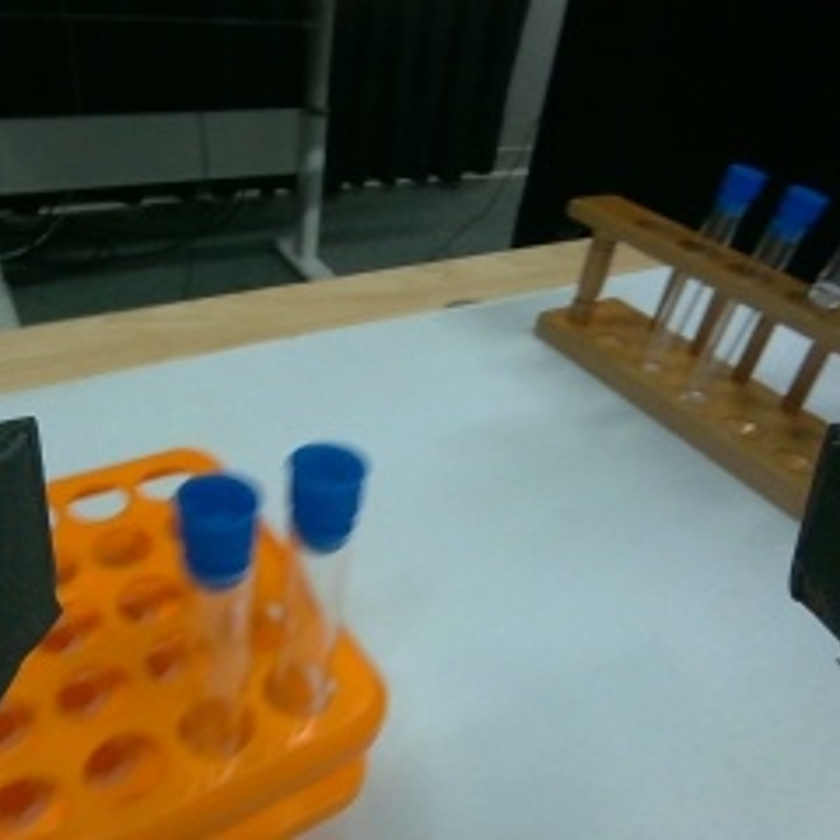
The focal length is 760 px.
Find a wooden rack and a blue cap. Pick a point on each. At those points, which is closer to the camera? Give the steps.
Wooden rack: at (750, 425), depth ≈ 38.1 cm
Blue cap: at (327, 467), depth ≈ 15.5 cm
Compare the depths: 15.5 < 38.1
Closer: blue cap
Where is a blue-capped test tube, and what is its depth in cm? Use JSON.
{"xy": [743, 180], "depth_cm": 35.1}
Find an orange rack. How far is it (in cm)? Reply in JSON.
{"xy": [78, 768], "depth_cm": 16.8}
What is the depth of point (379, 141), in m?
2.40
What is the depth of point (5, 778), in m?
0.17
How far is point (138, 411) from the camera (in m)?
0.36
